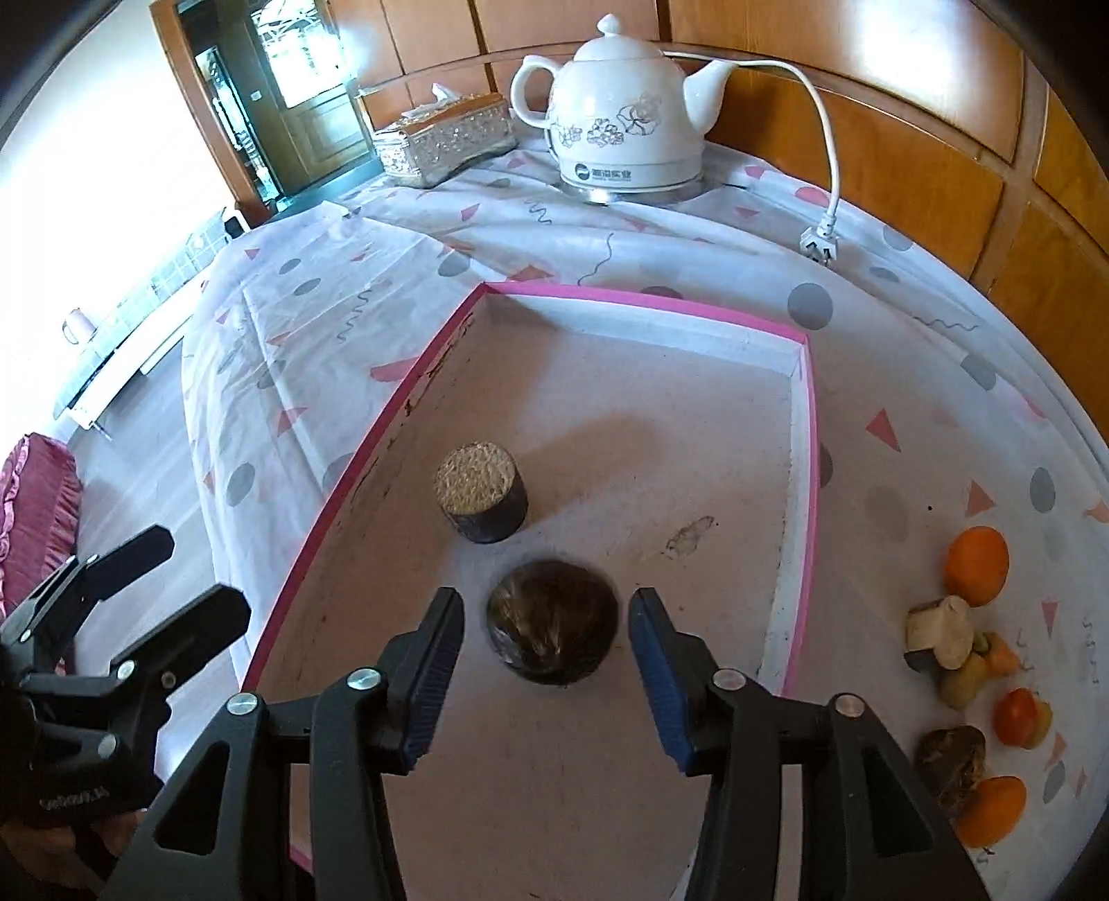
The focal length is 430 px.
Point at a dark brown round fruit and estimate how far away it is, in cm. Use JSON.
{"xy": [553, 631], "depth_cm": 13.1}
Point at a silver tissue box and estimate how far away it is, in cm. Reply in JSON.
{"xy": [448, 143], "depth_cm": 41.6}
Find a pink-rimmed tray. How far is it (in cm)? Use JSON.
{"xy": [805, 444], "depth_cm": 15.5}
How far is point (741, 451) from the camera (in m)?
0.182
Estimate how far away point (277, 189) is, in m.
2.778
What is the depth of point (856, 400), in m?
0.190
